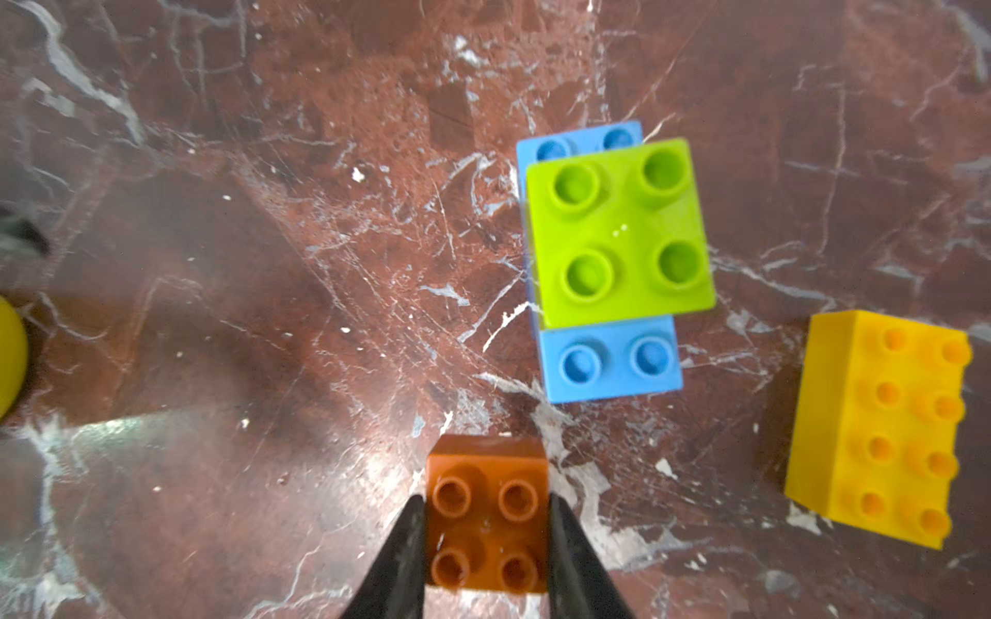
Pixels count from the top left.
how much to move the arm left or right and up or down so it lines up with the small green brick at (621, 254) Answer: 0.025 meters right, 0.068 meters up
how much to move the arm left or right and up or down so it lines up with the yellow brick at (872, 462) Answer: 0.118 meters right, 0.002 meters up
how much to move the arm left or right and up or down so it lines up with the long light-blue lego brick at (610, 359) Answer: 0.029 meters right, 0.042 meters up
how much to move the arm left or right and up or down so it lines up with the orange brick at (486, 473) Answer: 0.000 meters left, 0.013 meters up
Compute the distance along the gripper's forward axis from the finger tips to the long light-blue lego brick at (610, 359). Answer: roughly 0.007 meters
How far forward until the jaws are level with the yellow brick at (872, 462)? Answer: roughly 0.014 meters
